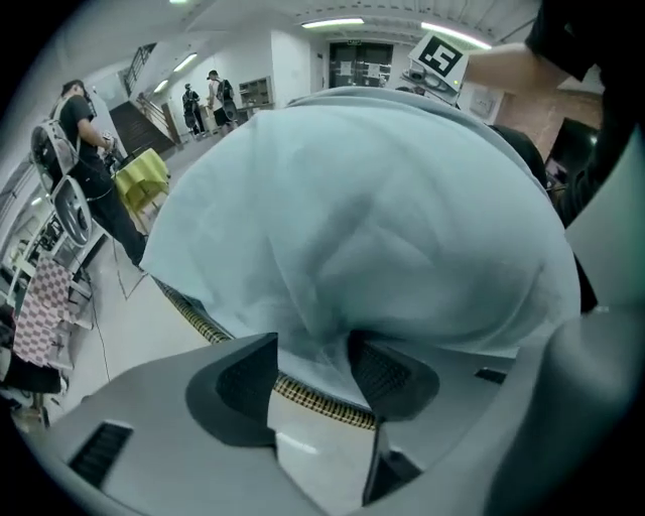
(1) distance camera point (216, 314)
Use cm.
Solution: 15.2
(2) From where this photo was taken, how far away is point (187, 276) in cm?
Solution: 16.9
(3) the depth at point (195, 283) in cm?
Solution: 16.8
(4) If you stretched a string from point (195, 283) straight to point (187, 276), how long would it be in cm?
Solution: 1.7
